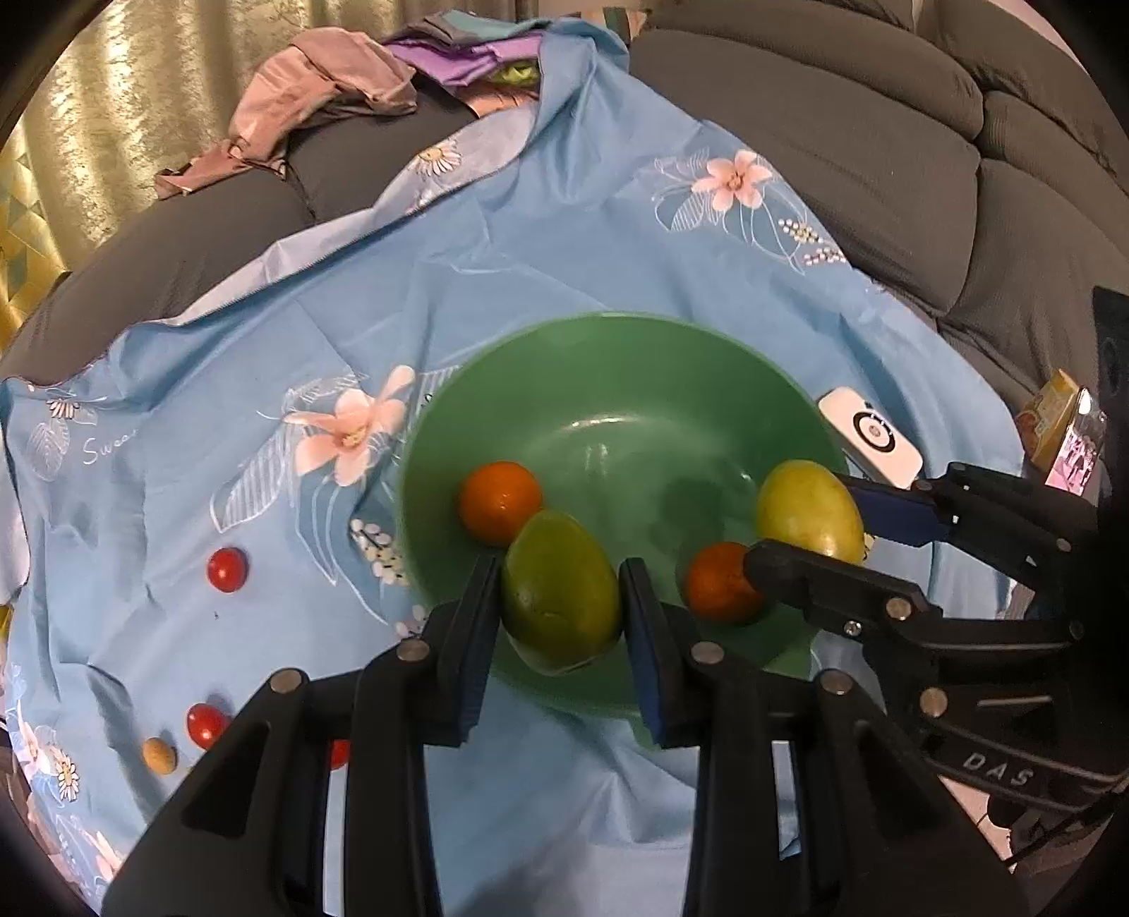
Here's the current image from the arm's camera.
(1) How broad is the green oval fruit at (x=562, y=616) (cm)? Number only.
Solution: 3.0
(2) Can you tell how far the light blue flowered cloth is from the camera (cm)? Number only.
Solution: 29.7
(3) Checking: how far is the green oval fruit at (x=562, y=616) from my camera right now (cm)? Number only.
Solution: 9.5
